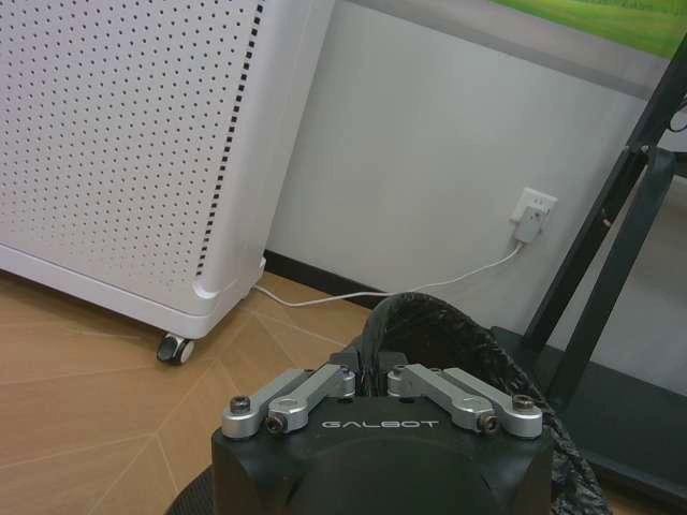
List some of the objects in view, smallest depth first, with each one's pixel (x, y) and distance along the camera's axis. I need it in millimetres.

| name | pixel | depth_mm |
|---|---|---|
| white air purifier | [146, 146] | 591 |
| black metal rack | [633, 431] | 816 |
| white power plug | [530, 224] | 996 |
| white wall socket | [544, 202] | 1004 |

